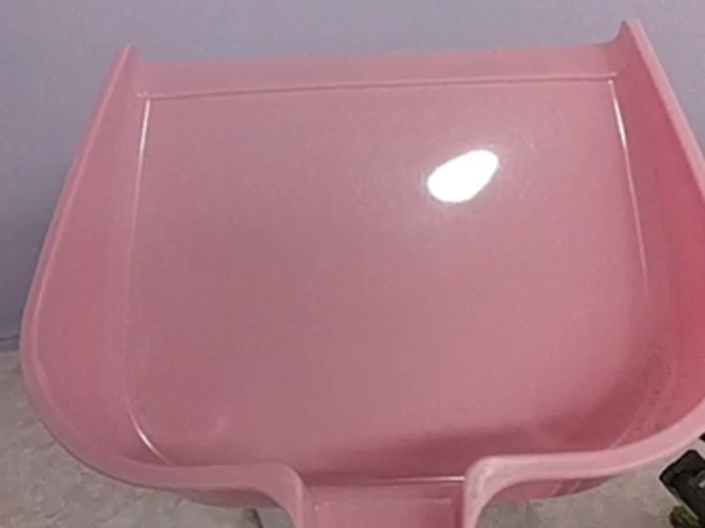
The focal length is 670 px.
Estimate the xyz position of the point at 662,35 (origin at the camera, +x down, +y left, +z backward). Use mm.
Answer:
(-288, -379, -741)

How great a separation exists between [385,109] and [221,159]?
4.3cm

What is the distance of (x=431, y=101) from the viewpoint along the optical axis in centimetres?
16.9

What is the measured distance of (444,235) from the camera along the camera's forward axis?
151 mm

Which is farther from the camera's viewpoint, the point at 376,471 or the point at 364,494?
the point at 376,471

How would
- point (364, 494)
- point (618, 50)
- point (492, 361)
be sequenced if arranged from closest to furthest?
point (364, 494)
point (492, 361)
point (618, 50)

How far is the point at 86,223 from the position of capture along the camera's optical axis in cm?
14.6

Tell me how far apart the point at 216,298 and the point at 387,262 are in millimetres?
39

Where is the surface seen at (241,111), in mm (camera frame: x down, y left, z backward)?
(-40, 30, -174)

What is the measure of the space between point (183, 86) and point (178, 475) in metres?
0.122

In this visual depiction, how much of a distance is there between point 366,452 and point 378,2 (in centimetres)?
53.6

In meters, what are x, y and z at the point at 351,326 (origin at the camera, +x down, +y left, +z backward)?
(0.013, 0.000, -0.143)

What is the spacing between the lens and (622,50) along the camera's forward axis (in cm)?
16.5

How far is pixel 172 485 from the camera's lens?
0.301 feet

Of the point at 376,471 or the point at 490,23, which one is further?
the point at 490,23

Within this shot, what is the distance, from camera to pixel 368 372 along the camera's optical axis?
138 millimetres

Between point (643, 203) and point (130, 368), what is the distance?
0.124m

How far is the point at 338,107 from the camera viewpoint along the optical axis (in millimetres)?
171

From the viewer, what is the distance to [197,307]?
14.9 centimetres

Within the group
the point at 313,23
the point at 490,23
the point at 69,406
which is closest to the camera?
the point at 69,406

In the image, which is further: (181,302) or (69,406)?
(181,302)

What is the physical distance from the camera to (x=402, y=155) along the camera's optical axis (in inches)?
6.39

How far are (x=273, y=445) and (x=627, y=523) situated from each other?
503 millimetres
